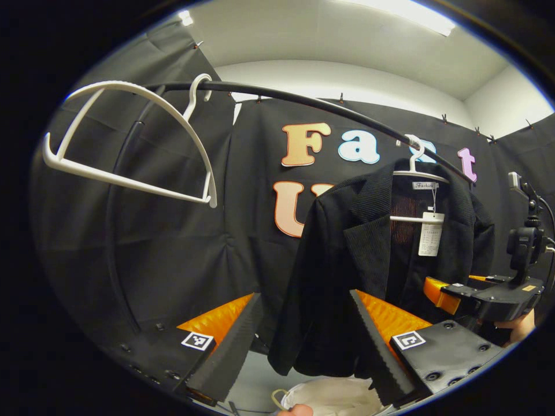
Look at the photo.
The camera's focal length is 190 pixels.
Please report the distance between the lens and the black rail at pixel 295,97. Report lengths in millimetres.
221
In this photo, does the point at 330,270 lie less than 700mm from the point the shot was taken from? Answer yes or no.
Yes.
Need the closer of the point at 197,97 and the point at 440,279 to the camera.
point at 440,279
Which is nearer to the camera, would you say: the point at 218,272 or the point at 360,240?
point at 360,240
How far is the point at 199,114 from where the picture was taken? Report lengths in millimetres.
755
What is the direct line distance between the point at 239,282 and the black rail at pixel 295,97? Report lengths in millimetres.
957
